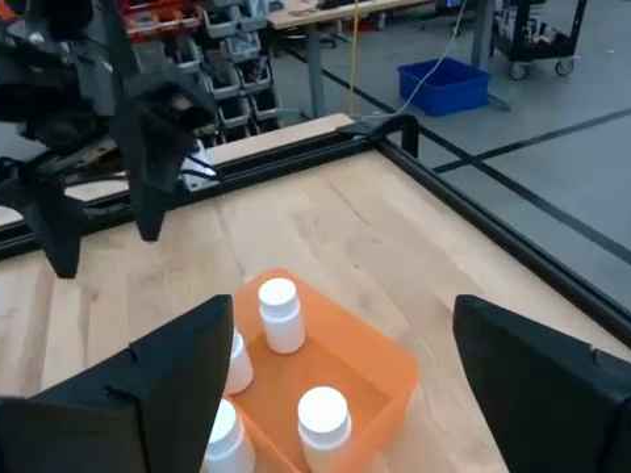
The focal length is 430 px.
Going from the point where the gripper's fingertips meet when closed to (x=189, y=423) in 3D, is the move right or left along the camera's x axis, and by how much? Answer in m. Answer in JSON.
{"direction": "left", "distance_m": 0.030}

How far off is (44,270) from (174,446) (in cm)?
62.3

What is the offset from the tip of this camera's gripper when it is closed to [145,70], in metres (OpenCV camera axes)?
(-0.109, -0.118, 0.141)

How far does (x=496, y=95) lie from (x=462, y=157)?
94.9 centimetres

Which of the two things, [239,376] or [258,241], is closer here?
[239,376]

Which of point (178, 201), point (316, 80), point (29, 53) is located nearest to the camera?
point (29, 53)

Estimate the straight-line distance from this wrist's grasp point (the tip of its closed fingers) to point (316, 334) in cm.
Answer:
33.9

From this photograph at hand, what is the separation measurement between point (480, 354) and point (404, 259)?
0.44m

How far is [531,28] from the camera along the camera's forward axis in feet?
10.87

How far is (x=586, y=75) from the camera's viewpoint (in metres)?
3.19

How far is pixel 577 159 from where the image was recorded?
2.27 metres

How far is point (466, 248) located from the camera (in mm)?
531

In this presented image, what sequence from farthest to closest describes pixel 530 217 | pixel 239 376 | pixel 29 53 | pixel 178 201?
pixel 530 217, pixel 178 201, pixel 239 376, pixel 29 53

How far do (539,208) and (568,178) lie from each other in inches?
13.03

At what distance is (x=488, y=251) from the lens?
0.52 meters

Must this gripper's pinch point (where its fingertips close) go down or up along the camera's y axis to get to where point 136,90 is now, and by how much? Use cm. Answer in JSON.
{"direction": "up", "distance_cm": 10.7}

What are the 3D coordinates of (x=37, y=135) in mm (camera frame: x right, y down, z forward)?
(-186, -67, 276)

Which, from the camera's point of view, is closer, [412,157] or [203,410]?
[203,410]

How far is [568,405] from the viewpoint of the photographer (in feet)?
0.22

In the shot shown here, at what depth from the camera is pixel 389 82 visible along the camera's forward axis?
3422 millimetres

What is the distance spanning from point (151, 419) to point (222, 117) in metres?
2.44

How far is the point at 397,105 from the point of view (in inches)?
120.10

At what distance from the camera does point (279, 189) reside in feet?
2.25

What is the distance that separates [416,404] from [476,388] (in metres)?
0.31

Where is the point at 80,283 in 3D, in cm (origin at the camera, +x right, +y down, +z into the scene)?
(-31.1, 6.2, 54.9)

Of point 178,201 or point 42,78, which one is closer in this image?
point 42,78

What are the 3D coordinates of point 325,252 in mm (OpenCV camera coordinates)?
(12, 21, 550)
